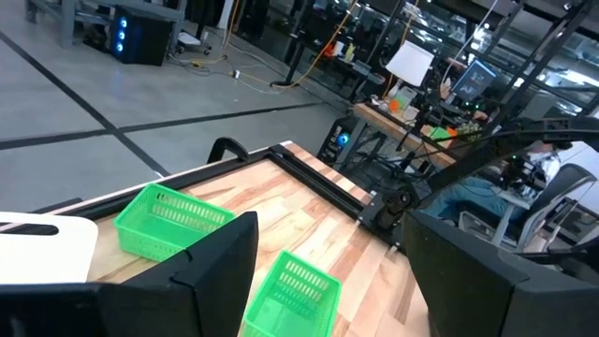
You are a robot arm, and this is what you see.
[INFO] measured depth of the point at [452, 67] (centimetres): 353.2
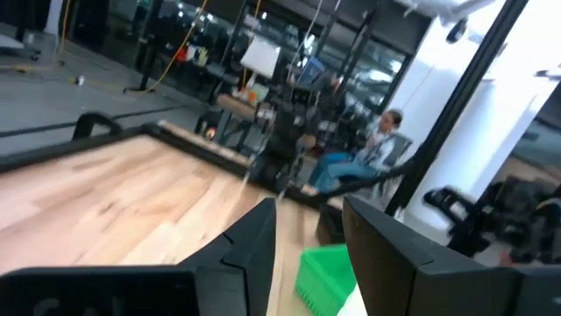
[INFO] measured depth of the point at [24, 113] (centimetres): 238.9
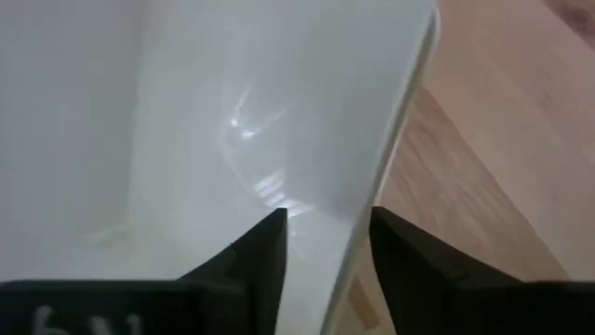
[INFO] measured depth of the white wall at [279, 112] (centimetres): 19.4
